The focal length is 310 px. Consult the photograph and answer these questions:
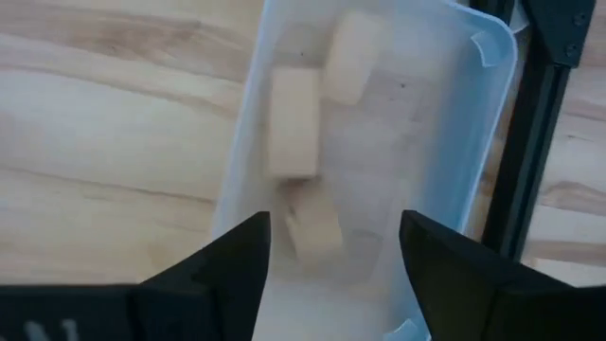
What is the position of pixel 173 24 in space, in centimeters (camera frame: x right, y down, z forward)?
(-8.3, -9.3, 19.1)

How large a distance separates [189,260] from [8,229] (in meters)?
0.196

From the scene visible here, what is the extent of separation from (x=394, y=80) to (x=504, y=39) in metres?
0.068

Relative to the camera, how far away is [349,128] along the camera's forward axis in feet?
0.714

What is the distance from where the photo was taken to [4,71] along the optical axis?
0.582ft

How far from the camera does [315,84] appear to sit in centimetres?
16.8

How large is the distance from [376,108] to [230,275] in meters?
0.179

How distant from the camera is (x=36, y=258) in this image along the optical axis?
0.192 meters

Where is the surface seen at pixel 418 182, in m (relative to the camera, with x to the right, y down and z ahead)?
(0.083, 0.007, 0.230)

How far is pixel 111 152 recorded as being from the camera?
7.59 inches

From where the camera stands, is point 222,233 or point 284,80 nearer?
point 284,80

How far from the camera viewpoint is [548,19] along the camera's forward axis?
0.221 metres

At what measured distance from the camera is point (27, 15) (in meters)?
0.177

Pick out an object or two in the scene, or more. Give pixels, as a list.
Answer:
- clear bin (482, 113)

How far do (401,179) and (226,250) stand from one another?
179 mm

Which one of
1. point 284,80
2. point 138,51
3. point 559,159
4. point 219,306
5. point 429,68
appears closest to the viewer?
point 219,306

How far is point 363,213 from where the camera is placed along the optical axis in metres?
0.227

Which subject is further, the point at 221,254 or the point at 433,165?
the point at 433,165
